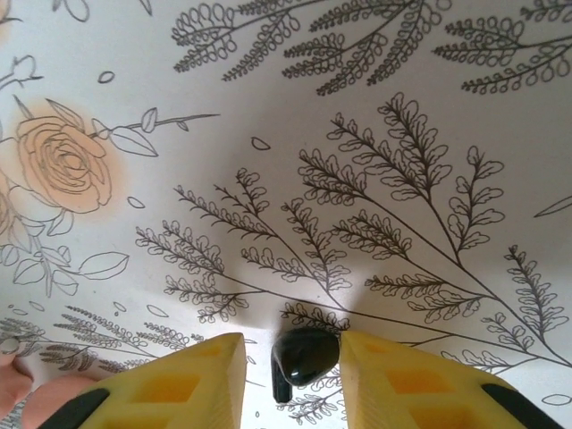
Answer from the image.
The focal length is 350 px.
<question>Which sits closer to the camera, pixel (418, 121) or pixel (297, 263), in this frame?</question>
<answer>pixel (418, 121)</answer>
<question>camera to the bud at (310, 349) distance pls
[millimeters]</question>
<answer>89 millimetres</answer>
<question>How far away does pixel (178, 368) sit from the point where this was shot, in millimeters?</question>
<answer>71 millimetres</answer>
<question>Let me know the depth of pixel (504, 378). [millimeters]</question>
<answer>89 millimetres</answer>
